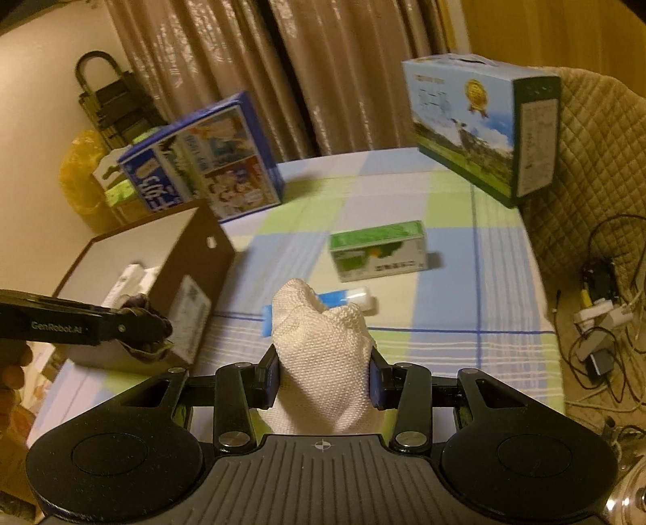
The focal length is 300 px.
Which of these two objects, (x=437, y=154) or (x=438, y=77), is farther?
(x=437, y=154)

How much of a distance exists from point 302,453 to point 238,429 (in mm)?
17

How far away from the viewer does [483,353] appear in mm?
268

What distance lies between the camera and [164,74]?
142.8 centimetres

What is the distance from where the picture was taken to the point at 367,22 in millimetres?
1002

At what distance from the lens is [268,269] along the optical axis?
1.487ft

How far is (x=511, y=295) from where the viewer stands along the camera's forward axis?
0.980 feet

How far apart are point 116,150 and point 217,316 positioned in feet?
5.16

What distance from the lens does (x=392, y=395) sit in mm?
93

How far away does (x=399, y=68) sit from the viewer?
1.11m

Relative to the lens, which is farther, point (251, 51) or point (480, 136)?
point (251, 51)

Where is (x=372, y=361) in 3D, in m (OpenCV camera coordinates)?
(0.019, 0.032, 0.115)

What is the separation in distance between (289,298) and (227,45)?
1745 mm

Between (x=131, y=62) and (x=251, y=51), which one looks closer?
(x=251, y=51)

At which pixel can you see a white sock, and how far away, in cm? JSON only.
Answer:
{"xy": [323, 355], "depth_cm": 11.7}

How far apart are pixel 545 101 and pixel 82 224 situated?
83.51 inches

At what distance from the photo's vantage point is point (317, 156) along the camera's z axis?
1641 mm

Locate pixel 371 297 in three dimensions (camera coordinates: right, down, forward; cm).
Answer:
(5.9, 2.2, 36.2)
